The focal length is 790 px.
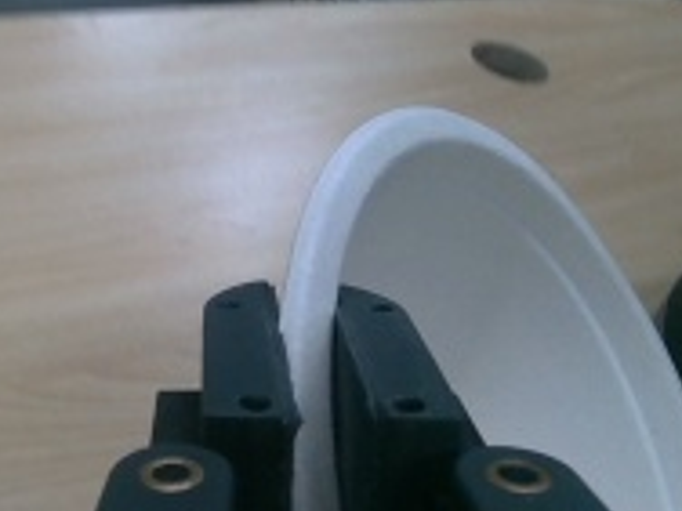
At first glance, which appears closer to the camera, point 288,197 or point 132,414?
point 132,414

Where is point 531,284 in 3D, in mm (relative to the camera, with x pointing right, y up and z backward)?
(48, -8, -212)

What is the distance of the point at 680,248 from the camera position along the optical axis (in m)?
0.399

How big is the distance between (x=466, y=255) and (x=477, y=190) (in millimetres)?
16

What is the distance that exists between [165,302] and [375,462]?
0.682 ft

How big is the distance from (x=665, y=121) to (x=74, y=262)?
37.6 centimetres

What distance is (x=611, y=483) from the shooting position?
204mm

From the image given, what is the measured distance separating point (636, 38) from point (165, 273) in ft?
1.449

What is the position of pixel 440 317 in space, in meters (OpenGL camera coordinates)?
(0.024, -0.016, -0.204)

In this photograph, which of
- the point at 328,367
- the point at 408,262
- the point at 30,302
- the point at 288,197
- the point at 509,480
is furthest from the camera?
the point at 288,197

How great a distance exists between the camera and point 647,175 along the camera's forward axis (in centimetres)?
44.8

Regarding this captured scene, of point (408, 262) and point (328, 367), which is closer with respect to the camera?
point (328, 367)

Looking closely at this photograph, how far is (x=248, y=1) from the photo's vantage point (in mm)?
1892

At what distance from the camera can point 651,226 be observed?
1.336 ft

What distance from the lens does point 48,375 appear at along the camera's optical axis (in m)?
0.237

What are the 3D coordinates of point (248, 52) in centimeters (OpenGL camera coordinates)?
(-5.1, 11.0, -43.2)

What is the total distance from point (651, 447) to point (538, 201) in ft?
0.223

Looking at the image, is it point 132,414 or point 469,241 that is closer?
point 469,241

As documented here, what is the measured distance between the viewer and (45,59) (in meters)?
0.373

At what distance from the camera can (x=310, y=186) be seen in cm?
35.4

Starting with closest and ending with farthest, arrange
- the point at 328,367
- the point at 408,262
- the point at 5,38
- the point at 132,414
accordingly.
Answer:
the point at 328,367
the point at 408,262
the point at 132,414
the point at 5,38

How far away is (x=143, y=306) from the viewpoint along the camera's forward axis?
0.270m

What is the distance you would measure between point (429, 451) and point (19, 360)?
0.639 feet
